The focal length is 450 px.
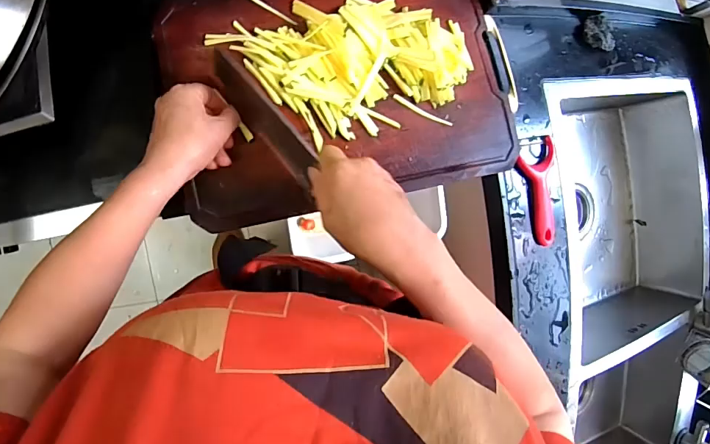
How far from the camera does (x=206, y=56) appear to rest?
43.7 centimetres

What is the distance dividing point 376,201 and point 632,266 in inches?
32.21

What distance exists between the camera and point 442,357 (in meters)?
0.271

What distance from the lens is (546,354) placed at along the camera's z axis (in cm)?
58.6

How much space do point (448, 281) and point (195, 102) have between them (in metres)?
0.265

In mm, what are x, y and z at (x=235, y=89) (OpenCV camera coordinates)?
(-121, -140, 449)

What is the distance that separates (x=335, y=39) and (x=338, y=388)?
350mm

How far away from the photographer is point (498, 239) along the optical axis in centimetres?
57.6

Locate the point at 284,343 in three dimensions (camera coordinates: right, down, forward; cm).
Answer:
(-3.8, 6.9, 24.7)

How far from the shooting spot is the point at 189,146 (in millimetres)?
365

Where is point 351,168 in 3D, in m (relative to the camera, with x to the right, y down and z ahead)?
(-0.002, -0.042, 0.359)

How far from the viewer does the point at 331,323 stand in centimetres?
26.7

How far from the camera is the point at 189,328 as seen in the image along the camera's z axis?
23.7 centimetres

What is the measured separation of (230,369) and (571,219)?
80.2 centimetres

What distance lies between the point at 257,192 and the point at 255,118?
79 millimetres

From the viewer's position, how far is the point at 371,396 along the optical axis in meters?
0.241

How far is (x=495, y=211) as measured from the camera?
0.571 m
